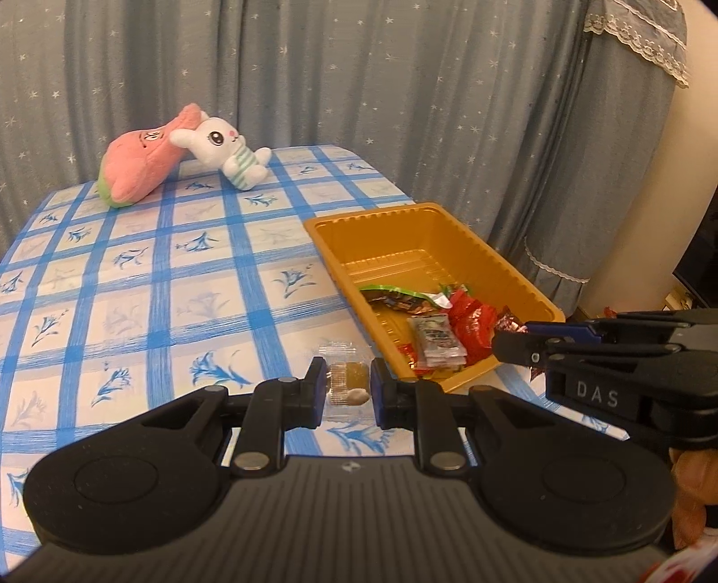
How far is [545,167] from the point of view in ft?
3.991

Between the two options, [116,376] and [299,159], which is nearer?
[116,376]

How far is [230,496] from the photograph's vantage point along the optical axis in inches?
1.91

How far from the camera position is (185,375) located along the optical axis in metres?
0.302

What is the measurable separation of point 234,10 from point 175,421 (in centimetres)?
82.9

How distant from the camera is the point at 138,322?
341 mm

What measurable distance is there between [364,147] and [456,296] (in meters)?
0.692

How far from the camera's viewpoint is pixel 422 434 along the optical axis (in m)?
0.070

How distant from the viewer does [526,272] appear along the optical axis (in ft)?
4.321

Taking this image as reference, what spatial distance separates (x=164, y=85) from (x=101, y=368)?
0.728 meters

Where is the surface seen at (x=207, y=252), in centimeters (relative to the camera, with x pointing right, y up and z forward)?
(-20.4, 4.6, 44.8)

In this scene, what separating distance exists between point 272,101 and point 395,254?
53.2 cm

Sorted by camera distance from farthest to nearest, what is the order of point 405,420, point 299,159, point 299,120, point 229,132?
1. point 299,120
2. point 299,159
3. point 229,132
4. point 405,420

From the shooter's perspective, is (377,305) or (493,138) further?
(493,138)

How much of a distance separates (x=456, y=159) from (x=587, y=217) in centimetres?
56.1

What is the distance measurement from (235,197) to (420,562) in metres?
0.621

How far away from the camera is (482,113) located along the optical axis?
3.290 feet

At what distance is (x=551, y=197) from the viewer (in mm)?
1144

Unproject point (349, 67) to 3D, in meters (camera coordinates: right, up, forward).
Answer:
(-0.002, 0.588, 0.773)

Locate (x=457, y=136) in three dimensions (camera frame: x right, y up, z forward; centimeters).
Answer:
(38.0, 52.6, 107.0)

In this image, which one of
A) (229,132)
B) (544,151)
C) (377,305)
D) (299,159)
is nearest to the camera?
(377,305)

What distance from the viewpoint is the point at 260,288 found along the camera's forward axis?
1.346 feet

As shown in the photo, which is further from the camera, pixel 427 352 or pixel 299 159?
pixel 299 159
